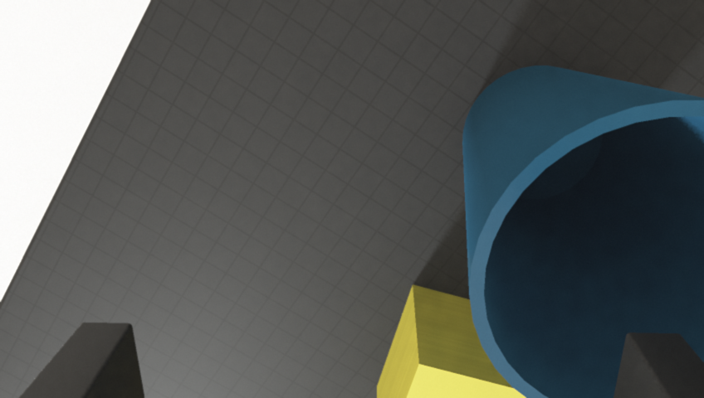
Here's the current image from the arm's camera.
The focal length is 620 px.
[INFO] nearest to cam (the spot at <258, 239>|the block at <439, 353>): the block at <439, 353>
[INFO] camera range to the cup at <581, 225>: 20.8 cm
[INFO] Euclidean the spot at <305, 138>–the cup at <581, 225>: 10.3 cm
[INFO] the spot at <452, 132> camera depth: 22.8 cm
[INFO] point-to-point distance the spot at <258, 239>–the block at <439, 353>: 8.5 cm
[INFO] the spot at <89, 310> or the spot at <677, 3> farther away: the spot at <89, 310>
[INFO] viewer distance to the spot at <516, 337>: 14.8 cm
